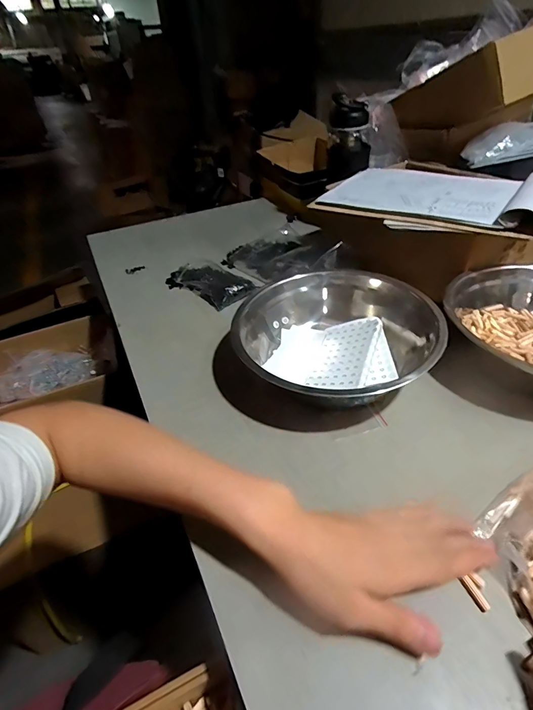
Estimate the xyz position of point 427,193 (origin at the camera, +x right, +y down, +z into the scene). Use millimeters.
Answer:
(253, -253, 590)

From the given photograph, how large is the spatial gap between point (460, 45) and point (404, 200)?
55.5 centimetres

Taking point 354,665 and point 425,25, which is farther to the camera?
point 425,25

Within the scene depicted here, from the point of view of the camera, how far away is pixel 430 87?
70.5 centimetres

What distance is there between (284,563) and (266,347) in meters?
0.29

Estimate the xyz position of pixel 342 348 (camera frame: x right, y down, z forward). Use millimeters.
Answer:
(98, -8, 483)

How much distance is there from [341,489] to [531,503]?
16.4cm

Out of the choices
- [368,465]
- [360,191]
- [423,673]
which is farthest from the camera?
[360,191]

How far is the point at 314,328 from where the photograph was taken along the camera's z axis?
54.2 centimetres

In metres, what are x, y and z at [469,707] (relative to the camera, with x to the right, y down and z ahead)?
(0.131, 0.227, 0.243)

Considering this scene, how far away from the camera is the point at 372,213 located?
551 millimetres

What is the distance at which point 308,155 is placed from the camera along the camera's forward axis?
45.00 inches

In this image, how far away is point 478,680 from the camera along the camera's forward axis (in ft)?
0.83

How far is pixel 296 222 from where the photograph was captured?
0.86 m

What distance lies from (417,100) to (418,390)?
2.039ft

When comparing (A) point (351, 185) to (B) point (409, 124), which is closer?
(A) point (351, 185)

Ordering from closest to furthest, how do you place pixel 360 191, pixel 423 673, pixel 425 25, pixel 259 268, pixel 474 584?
pixel 423 673
pixel 474 584
pixel 360 191
pixel 259 268
pixel 425 25

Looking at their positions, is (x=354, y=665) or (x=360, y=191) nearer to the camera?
(x=354, y=665)

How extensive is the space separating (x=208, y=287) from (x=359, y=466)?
38.2cm

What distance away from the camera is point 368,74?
3.890 feet

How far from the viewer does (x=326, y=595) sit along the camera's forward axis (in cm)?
25.9

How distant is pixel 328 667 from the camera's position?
0.867 feet

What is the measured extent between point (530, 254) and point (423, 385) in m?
0.36
